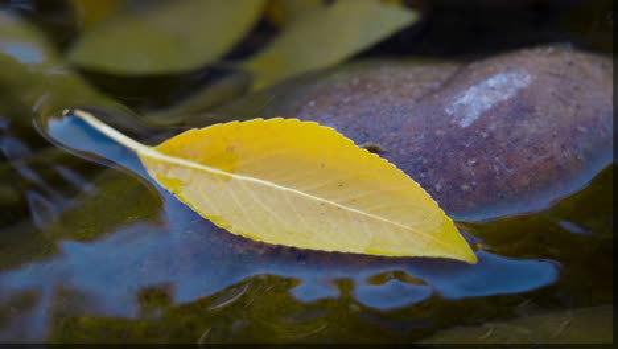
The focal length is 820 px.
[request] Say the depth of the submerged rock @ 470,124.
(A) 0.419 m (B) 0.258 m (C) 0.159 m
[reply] C
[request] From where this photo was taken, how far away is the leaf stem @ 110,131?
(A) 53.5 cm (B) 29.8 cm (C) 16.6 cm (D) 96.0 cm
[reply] C
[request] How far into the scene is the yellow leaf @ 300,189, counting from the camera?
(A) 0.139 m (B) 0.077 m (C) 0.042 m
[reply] A
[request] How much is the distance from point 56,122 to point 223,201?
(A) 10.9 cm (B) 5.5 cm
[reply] B
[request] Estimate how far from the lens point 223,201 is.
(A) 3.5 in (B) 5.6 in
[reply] B
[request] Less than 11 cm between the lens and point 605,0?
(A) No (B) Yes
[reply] A
